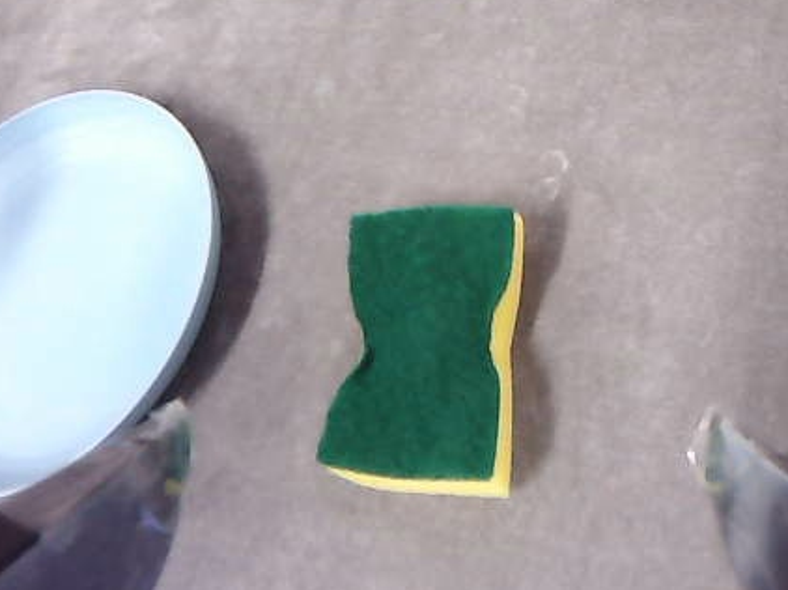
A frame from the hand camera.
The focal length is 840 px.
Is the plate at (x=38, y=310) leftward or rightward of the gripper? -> Left
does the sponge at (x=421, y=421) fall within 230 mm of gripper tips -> Yes
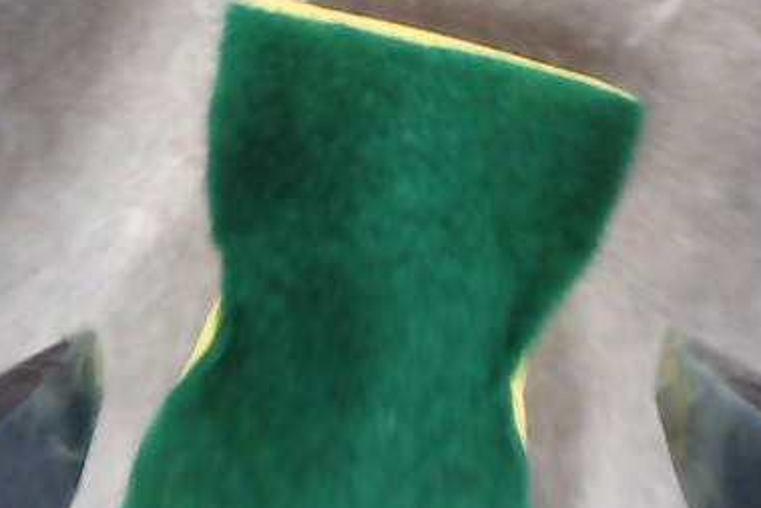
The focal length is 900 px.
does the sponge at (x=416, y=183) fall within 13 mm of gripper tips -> No
